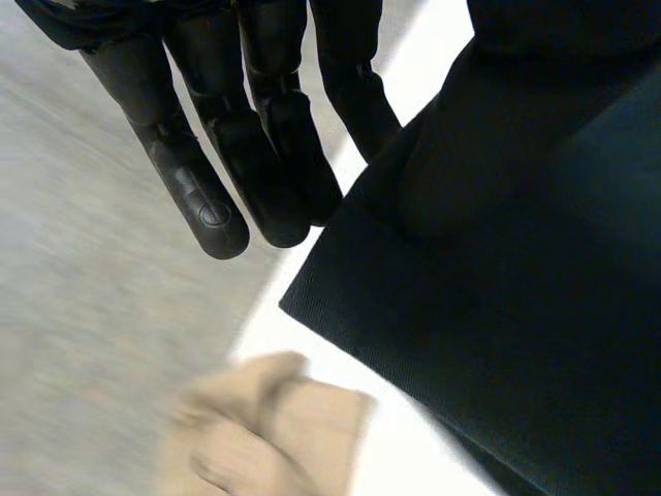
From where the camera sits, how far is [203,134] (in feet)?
2.132

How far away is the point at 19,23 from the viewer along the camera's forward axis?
54.3cm

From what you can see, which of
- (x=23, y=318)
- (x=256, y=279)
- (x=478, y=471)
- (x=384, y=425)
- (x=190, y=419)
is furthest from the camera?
(x=256, y=279)

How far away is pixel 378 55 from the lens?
0.811m

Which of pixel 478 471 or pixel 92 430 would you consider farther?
pixel 92 430

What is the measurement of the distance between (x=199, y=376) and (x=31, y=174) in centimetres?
37.5

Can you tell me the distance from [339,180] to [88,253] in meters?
0.396

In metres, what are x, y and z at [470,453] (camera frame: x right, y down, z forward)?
(0.080, 0.117, 0.233)

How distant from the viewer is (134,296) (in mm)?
601

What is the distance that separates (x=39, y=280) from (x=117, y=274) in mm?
94

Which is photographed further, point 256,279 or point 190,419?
point 256,279

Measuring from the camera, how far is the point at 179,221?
0.632 metres

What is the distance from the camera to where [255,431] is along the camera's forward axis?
38.6 centimetres

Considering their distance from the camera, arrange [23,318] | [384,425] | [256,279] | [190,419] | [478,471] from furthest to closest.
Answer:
[256,279] → [23,318] → [190,419] → [384,425] → [478,471]

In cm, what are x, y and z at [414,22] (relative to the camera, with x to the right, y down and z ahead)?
(16.9, -46.7, 81.9)

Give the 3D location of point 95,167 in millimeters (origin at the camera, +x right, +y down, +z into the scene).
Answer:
(-340, -121, 580)

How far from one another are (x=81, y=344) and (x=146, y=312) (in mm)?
93

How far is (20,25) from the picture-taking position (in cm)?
54.3

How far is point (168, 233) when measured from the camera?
62.5 centimetres

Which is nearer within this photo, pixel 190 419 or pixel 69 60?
pixel 190 419

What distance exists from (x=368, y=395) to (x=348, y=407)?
19 mm

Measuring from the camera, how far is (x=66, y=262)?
562mm

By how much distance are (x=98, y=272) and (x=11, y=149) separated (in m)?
0.195
